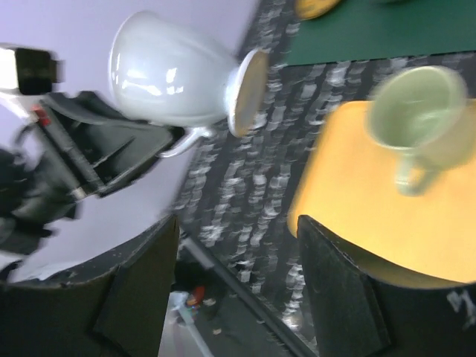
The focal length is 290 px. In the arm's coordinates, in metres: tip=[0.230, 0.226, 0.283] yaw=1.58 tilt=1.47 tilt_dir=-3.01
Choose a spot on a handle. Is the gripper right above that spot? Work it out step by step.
Handle: at (194, 134)
Spot straight below the gripper: (435, 285)
Gap right in the picture ~ -0.053 m
Gap up in the picture ~ 0.090 m
Picture right, in the arm's axes = (cos(yaw), sin(yaw)) = (cos(1.58), sin(1.58)) = (-0.009, 1.000)
Picture up, in the arm's axes = (-sin(yaw), cos(yaw)) = (-1.000, -0.009)
Move = gap right * picture right + gap up * picture up = -0.053 * (-0.009, 1.000) + 0.090 * (-1.000, -0.009) = (-0.090, -0.054) m
Target = tip + move = (0.230, 0.226) + (-0.090, -0.054) = (0.140, 0.172) m
Distance to move = sqrt((-0.090)**2 + (-0.054)**2) = 0.105 m
Lined up (within 0.02 m)? 0.105 >= 0.02, so no
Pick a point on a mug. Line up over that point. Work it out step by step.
Mug: at (420, 118)
Spot straight below the gripper: (435, 285)
Gap right in the picture ~ 0.051 m (measured in the arm's xy plane; from this camera angle, the point appears left of the landing spot)
Gap up in the picture ~ 0.182 m
Picture right, in the arm's axes = (cos(yaw), sin(yaw)) = (cos(1.58), sin(1.58)) = (-0.009, 1.000)
Picture up, in the arm's axes = (-sin(yaw), cos(yaw)) = (-1.000, -0.009)
Move = gap right * picture right + gap up * picture up = 0.051 * (-0.009, 1.000) + 0.182 * (-1.000, -0.009) = (-0.182, 0.049) m
Target = tip + move = (0.230, 0.226) + (-0.182, 0.049) = (0.048, 0.275) m
Distance to move = sqrt((-0.182)**2 + 0.049**2) = 0.188 m
Already lined up (within 0.02 m)? 0.188 >= 0.02, so no
